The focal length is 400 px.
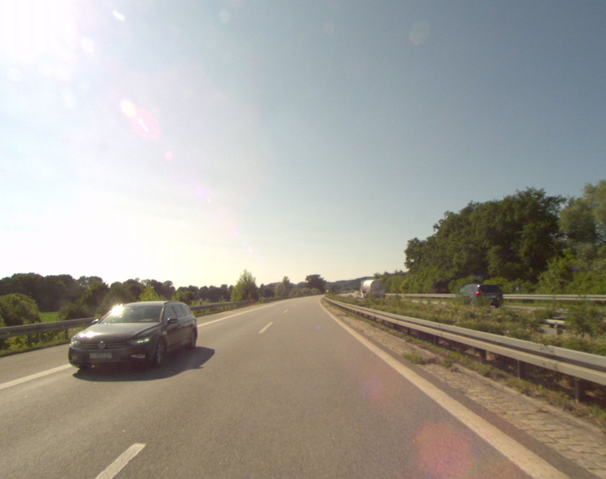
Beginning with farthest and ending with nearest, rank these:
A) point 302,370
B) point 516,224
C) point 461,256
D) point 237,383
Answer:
point 461,256 > point 516,224 > point 302,370 > point 237,383

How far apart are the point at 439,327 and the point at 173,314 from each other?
21.6 feet

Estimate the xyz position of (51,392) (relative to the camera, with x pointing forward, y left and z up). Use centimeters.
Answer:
(675, 453, -274)

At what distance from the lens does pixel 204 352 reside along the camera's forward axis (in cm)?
1128

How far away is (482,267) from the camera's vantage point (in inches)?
2151

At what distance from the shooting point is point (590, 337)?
562 cm

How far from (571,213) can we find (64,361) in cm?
5308

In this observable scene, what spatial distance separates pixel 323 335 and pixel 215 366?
6.89 m

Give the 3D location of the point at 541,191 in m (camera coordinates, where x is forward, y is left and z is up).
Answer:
(55.57, -31.76, 6.01)

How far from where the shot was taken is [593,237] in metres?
46.9

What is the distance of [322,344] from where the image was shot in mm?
12763

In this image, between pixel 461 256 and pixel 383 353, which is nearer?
pixel 383 353

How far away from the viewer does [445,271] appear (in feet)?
220

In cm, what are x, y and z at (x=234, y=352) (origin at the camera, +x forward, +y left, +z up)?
(1122, 200, -331)

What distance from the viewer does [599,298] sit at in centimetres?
2199

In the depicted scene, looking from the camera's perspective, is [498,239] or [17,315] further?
[17,315]

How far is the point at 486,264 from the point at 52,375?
54948mm

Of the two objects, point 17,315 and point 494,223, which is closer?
point 494,223

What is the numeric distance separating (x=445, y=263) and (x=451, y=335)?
6511cm

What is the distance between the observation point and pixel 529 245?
5023cm

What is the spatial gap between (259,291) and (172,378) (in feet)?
224

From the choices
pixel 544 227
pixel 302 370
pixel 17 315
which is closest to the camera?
pixel 302 370

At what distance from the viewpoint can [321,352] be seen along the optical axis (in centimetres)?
1102
